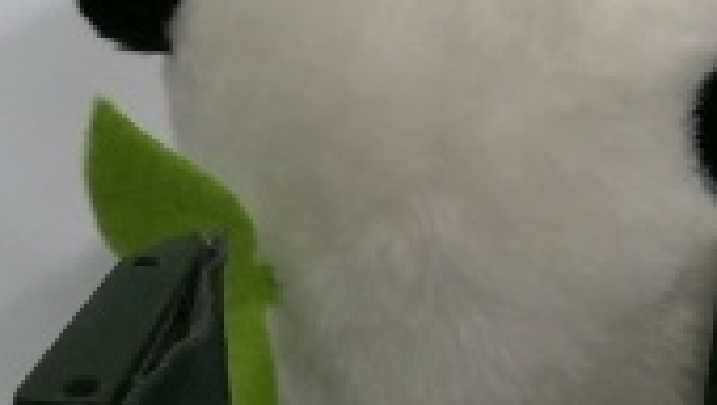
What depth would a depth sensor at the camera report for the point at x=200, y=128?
12 centimeters
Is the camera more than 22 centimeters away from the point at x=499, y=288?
no
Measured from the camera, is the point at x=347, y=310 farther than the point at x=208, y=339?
yes
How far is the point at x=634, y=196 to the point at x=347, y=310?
4 centimeters
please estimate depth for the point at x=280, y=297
12 centimeters
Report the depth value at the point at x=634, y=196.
10 centimeters
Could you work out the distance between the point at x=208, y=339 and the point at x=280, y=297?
4 centimeters
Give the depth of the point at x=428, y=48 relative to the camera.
12 centimeters
